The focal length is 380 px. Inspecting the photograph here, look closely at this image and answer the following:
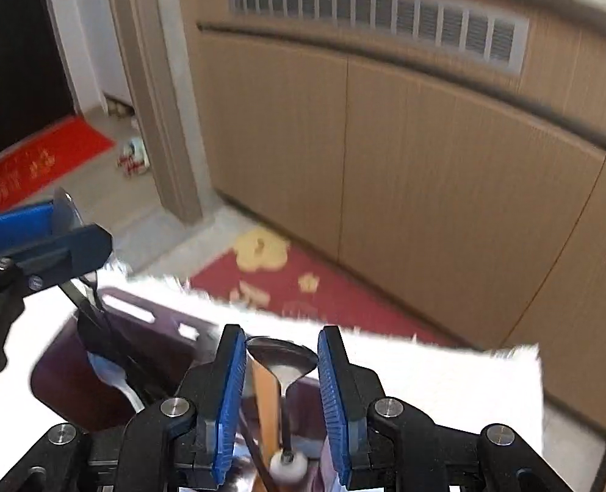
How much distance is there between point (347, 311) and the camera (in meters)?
0.962

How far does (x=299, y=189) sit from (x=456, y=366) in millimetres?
658

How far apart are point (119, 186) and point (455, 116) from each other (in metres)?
1.306

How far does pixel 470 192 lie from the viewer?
1.878ft

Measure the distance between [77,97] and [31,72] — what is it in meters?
0.351

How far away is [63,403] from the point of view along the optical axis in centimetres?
19.1

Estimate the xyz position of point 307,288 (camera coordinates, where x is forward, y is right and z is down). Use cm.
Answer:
(101.8, 1.2, 11.6)

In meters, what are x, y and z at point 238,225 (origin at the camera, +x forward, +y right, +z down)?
(1.202, -0.206, -0.065)

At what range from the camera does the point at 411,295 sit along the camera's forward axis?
823 millimetres

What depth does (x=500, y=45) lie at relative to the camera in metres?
0.401

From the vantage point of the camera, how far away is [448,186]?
1.955 ft

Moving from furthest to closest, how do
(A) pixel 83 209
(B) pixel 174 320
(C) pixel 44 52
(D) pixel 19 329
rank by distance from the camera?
(C) pixel 44 52, (A) pixel 83 209, (D) pixel 19 329, (B) pixel 174 320

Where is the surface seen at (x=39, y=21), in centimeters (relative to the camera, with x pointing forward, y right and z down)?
(144.6, -146.8, -127.4)

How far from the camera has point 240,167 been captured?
3.346ft

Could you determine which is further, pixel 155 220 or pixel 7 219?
pixel 155 220

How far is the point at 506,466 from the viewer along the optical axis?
2.31 inches

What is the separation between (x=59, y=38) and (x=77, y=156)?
778 mm

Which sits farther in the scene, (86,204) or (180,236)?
(86,204)

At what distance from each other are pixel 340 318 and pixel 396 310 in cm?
14.9

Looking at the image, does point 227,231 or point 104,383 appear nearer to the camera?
point 104,383

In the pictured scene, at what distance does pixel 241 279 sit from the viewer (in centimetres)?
104.7

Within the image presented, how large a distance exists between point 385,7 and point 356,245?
52.7 centimetres

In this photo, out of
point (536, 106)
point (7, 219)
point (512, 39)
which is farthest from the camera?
point (536, 106)
